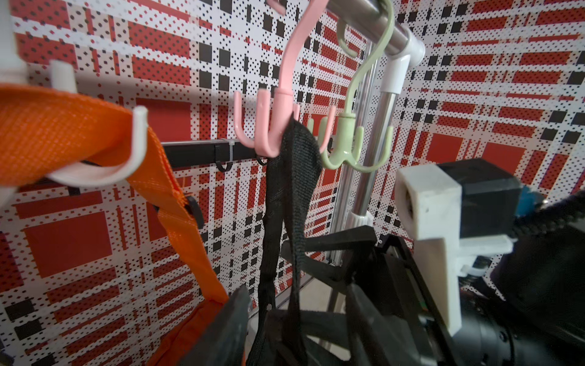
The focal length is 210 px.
If I want the jaws centered on the pink plastic hook located at (278, 104) vertically in the wrist view, how far up or down do I go?
(A) up by 0.071 m
(B) down by 0.071 m
Answer: A
Quick one: lateral offset from the jaws to the pink plastic hook located at (278, 104)?
Answer: Left by 0.010 m
How far is the pink plastic hook located at (278, 104) beyond where the jaws currently end, along the gripper axis?
(A) 0.032 m
(B) 0.064 m
Answer: B
